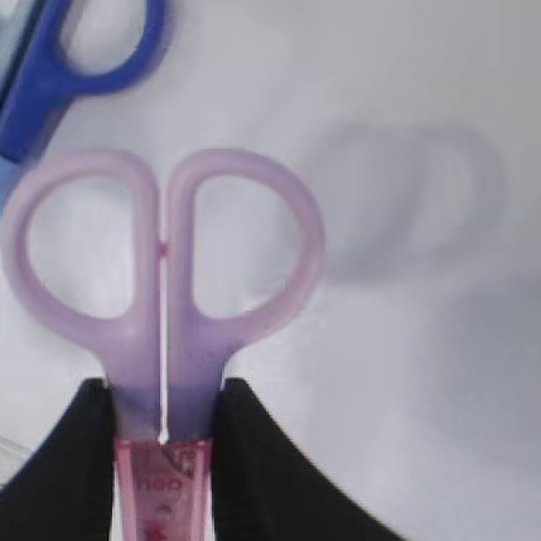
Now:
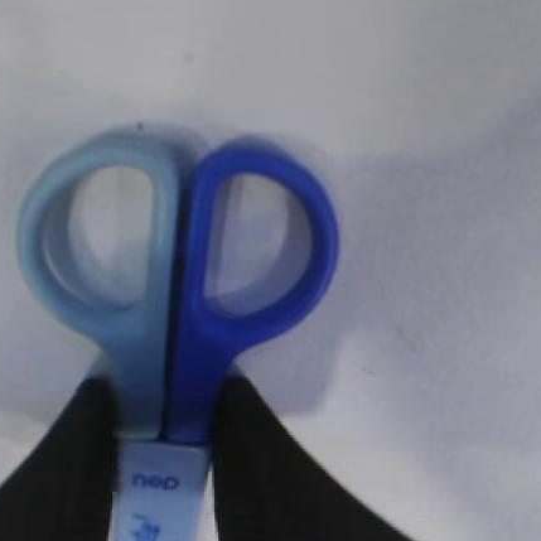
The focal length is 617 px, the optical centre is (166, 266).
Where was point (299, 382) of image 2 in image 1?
[100, 152]
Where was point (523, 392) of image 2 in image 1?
[251, 224]
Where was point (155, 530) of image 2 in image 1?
out of view
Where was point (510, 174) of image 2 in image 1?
[286, 43]
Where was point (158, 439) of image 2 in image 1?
out of view
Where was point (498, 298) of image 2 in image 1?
[254, 138]
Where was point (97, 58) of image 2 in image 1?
out of view
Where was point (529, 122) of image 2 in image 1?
[308, 8]
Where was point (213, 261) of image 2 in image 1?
[69, 26]
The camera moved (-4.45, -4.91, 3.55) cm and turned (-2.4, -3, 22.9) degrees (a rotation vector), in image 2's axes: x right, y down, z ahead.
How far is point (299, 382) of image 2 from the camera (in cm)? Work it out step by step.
Match in image 1: (100, 152)
Lens distortion: small
Without the rotation = (100, 152) rotated by (2.4, 3, -22.9) degrees = (87, 155)
Parallax in y = 155 - 382 = -227 px
Pixels from centre = 155 - 266 = -111 px
Depth = (focal length * move down - pixels from centre * move ahead) / parallax = (617 * (-4.91) - (-111) * 3.55) / (-227) = (-3029.47 - (-394.05)) / (-227) = -2635.42 / (-227) = 11.6 cm
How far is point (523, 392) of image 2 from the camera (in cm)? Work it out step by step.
Match in image 1: (251, 224)
Lens distortion: small
Without the rotation = (251, 224) rotated by (2.4, 3, -22.9) degrees = (255, 162)
Parallax in x = 255 - 523 = -268 px
Pixels from centre = 255 - 166 = 89 px
Depth = (focal length * move right - pixels from centre * move ahead) / parallax = (617 * (-4.45) - 89 * 3.55) / (-268) = (-2745.65 - 315.95) / (-268) = -3061.6 / (-268) = 11.4 cm
